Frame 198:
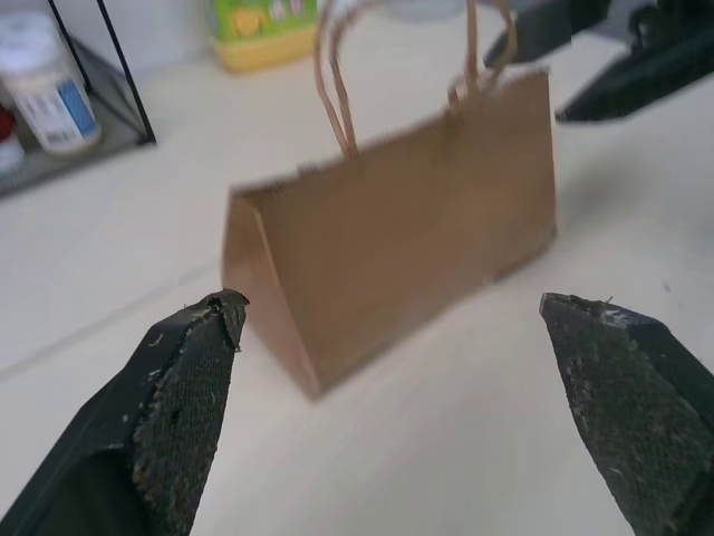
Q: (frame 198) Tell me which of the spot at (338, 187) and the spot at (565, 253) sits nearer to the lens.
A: spot at (338, 187)
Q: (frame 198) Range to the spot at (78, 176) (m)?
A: 0.421
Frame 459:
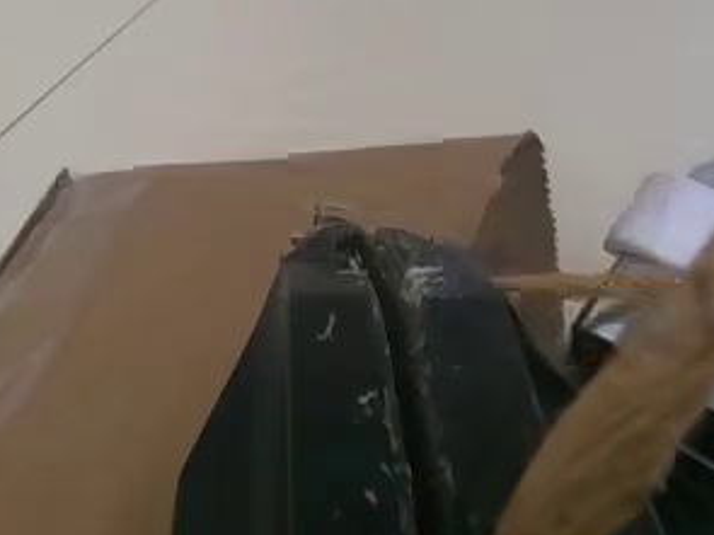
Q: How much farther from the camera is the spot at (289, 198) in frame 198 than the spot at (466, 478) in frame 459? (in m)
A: 0.126
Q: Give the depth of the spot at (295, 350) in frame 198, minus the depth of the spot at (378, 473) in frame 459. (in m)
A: 0.171
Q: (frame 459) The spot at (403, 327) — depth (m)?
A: 0.072
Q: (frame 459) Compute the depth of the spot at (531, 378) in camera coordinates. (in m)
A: 0.070
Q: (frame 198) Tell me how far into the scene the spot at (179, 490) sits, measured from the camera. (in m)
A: 0.067
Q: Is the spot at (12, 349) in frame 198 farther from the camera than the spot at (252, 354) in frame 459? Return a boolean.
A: True
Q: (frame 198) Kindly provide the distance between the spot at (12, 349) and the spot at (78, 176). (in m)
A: 0.207
